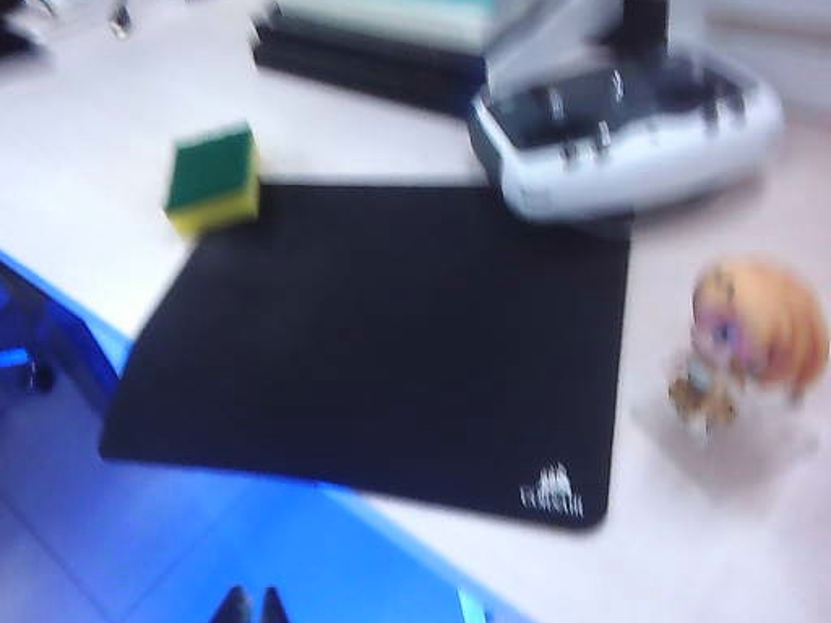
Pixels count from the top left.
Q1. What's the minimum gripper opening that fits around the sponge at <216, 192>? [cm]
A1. 7.3 cm

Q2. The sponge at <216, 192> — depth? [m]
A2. 0.575 m

